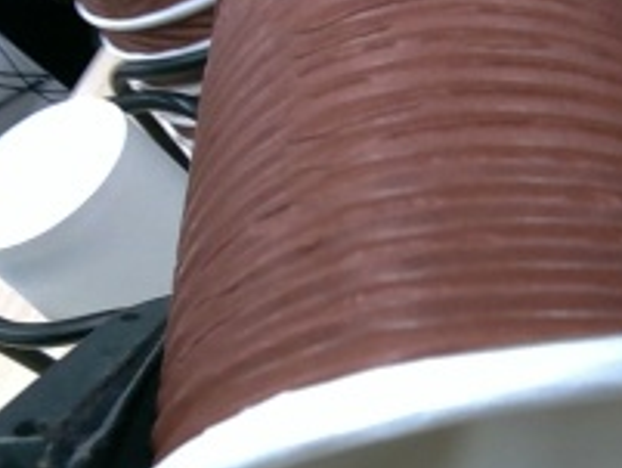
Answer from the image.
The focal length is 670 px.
Question: What's the camera's distance to pixel (456, 184) in meters? Answer in JSON.
Answer: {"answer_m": 0.053}

Question: Is pixel (496, 17) more in the foreground than pixel (181, 113)? Answer in JSON.
Answer: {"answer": true}

Question: Depth to pixel (592, 44), please. Use meters. Answer in JSON.
Answer: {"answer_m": 0.064}

Question: Is distance camera to pixel (512, 330) smaller than 0.07 metres? Answer in JSON.
Answer: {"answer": true}

Question: Where along the depth axis is pixel (242, 426), counting from the camera in meters? Answer in JSON.
Answer: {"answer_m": 0.051}

Question: For this image, determine the depth of pixel (276, 178). Use meters. Answer in JSON.
Answer: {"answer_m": 0.062}

